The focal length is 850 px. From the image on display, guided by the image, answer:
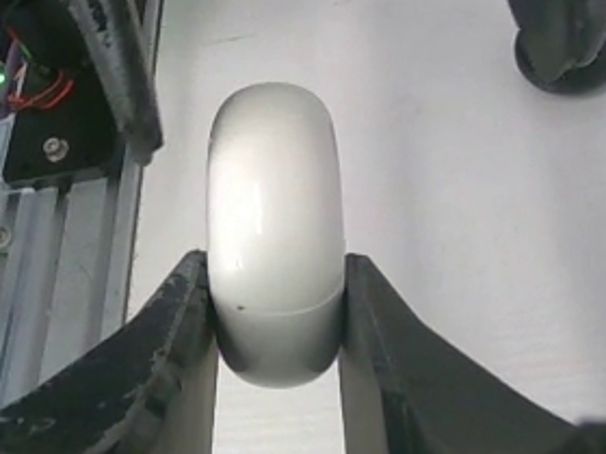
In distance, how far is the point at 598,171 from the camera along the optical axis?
36.1 centimetres

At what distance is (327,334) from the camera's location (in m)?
0.125

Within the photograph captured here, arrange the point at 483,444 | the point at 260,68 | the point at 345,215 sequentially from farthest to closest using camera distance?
the point at 260,68 > the point at 345,215 > the point at 483,444

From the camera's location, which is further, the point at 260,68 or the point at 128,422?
the point at 260,68

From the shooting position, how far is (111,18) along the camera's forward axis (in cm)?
11.2

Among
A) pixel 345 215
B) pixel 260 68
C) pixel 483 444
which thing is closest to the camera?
pixel 483 444

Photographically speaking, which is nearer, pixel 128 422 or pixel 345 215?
pixel 128 422

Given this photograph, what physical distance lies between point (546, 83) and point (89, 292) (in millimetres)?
237

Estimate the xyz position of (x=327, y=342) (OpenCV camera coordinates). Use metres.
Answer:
(0.004, 0.017, 0.126)

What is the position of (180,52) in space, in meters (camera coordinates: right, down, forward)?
(-0.070, -0.099, 0.473)

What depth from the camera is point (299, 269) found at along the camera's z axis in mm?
120

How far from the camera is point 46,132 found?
0.463m

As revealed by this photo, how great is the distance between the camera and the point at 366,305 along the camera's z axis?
0.382 ft

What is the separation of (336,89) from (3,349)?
0.209 metres

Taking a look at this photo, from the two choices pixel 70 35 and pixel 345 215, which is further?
pixel 70 35

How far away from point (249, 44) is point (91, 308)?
0.166 meters

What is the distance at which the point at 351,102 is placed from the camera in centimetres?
41.9

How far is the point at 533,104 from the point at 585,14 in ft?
0.896

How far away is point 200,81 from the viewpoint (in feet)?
1.502

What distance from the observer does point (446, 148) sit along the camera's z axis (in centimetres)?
38.9

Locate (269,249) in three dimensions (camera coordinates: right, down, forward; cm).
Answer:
(-0.5, 0.3, 11.9)

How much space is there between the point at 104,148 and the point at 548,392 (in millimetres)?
254

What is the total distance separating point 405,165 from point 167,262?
0.122 meters
